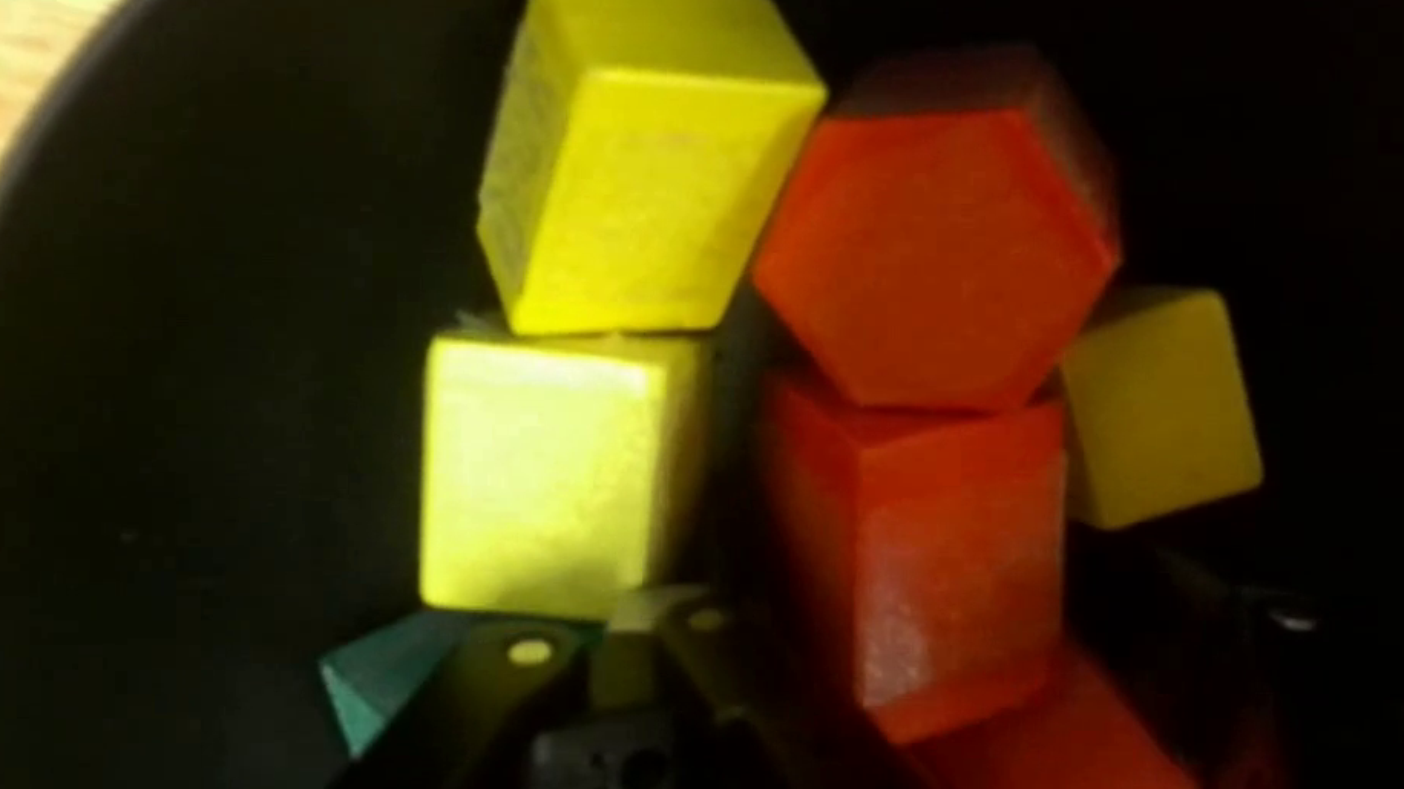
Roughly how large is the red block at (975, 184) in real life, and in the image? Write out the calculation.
Actual size ≈ 4.2 cm
Edge pixels: (840, 391), (1051, 70)
Apparent size = √((1051 − 840)² + (391 − 70)²) = 384 px
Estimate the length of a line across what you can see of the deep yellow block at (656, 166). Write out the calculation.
Actual size ≈ 3.3 cm
Edge pixels: (494, 134), (777, 191)
Apparent size = √((777 − 494)² + (191 − 134)²) = 289 px
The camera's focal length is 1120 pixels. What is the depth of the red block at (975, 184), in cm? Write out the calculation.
Depth = focal length × actual size ÷ apparent size = 1120 × 4.2 ÷ 384 = 12.2 cm
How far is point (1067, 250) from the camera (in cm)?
11.9
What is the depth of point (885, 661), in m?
0.134
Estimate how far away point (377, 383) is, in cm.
15.1
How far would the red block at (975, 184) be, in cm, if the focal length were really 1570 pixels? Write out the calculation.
Depth = focal length × actual size ÷ apparent size = 1570 × 4.2 ÷ 384 = 17.2 cm
